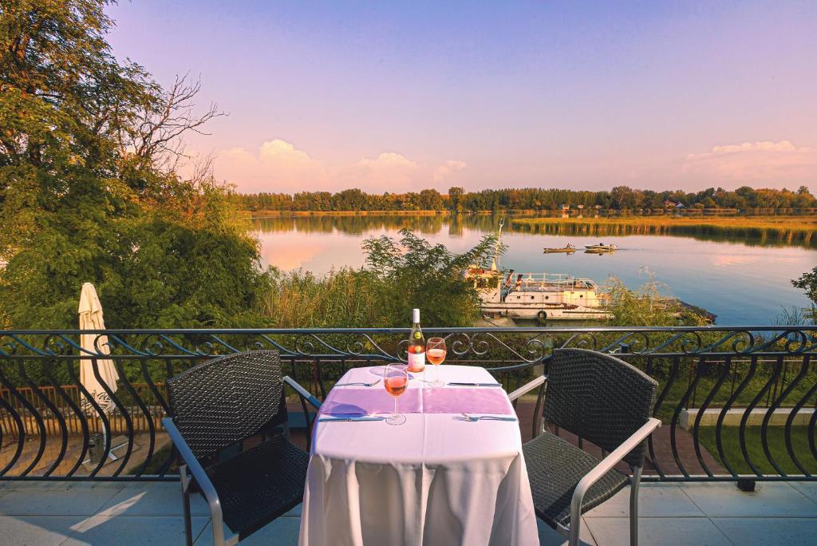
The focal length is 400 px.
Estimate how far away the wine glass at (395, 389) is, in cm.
158.7
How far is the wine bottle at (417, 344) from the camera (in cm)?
190.4
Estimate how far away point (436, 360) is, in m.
1.966
